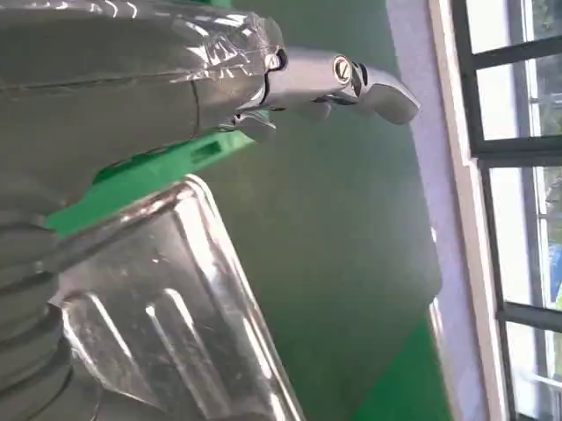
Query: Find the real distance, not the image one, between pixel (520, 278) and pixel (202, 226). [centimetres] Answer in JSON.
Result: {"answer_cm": 310.2}
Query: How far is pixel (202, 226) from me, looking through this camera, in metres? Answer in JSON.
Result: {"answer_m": 0.259}
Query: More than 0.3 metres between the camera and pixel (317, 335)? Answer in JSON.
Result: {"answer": true}
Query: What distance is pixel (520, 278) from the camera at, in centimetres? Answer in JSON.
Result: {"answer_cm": 268.1}
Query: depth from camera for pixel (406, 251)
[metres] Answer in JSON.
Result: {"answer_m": 0.604}
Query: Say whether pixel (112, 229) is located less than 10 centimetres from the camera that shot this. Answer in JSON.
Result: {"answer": false}
